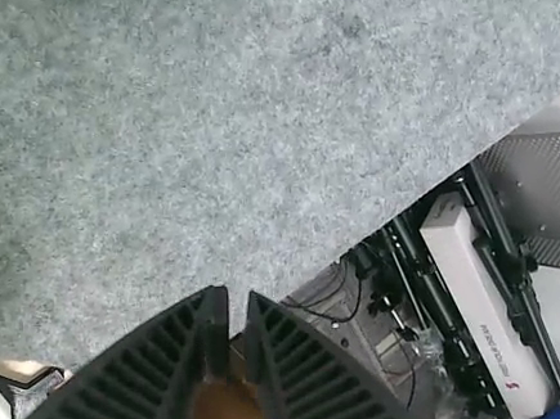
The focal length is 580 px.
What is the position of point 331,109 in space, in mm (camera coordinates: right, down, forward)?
(27, -53, 308)

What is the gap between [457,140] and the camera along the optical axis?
34.3 cm

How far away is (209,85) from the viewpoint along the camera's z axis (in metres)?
0.28

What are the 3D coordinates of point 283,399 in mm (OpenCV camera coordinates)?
(1, 32, 97)

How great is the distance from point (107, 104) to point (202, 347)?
17.3 centimetres

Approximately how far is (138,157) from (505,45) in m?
0.23

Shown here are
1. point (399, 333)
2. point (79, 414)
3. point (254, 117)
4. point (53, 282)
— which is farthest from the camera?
point (399, 333)

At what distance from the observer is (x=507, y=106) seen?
0.36 meters

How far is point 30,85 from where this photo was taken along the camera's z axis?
0.25 meters

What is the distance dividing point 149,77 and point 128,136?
1.15 inches

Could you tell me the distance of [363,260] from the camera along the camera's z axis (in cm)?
114.7

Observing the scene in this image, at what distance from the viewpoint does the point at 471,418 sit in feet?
4.45

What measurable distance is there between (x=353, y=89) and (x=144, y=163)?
119 mm

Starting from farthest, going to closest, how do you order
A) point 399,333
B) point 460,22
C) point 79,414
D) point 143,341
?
point 399,333, point 460,22, point 143,341, point 79,414

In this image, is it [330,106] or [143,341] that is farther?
[330,106]

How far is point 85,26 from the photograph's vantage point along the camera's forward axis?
0.25 meters

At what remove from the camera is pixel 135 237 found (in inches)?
10.70

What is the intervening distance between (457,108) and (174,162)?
0.17 m

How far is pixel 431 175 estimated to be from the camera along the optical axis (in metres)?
0.34

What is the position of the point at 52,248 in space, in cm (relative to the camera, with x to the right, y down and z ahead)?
(-10.1, 1.7, 25.7)

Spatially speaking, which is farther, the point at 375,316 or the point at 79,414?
the point at 375,316

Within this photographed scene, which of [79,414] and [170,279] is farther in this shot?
[170,279]

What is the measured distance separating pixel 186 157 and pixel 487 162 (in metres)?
0.86
